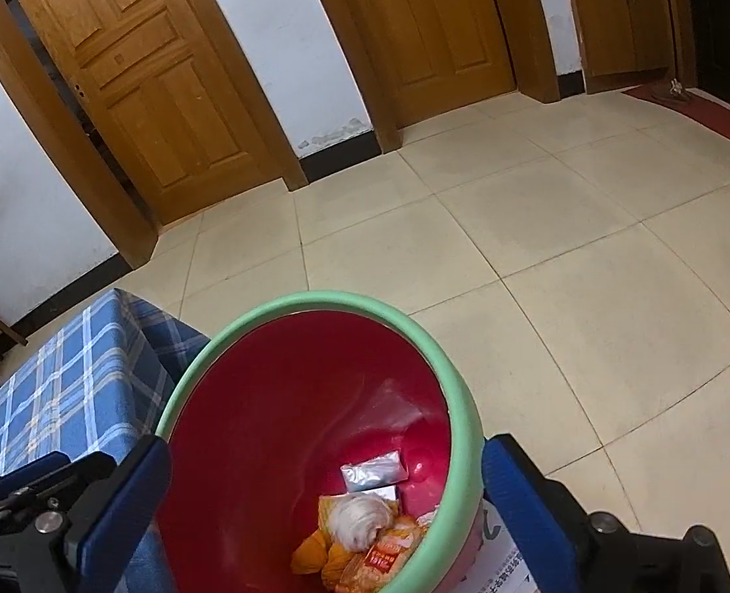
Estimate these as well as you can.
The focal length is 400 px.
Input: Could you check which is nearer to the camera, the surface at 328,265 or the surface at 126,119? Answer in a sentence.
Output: Of the surface at 328,265 and the surface at 126,119, the shallower in depth is the surface at 328,265.
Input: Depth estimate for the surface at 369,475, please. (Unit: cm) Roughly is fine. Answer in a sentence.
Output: The surface at 369,475 is at a depth of 42cm.
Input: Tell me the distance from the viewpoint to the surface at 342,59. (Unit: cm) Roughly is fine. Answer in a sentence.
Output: In this image, the depth of the surface at 342,59 is roughly 144cm.
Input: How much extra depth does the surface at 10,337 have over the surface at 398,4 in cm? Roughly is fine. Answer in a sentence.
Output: The extra depth of the surface at 10,337 over the surface at 398,4 is 28cm.
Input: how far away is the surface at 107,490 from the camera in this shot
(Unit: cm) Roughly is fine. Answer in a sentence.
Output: The surface at 107,490 appears at a camera distance of 7cm.
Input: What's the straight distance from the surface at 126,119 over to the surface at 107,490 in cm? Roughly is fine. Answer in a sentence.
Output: Measured point to point, the surface at 126,119 and the surface at 107,490 are 211cm apart.
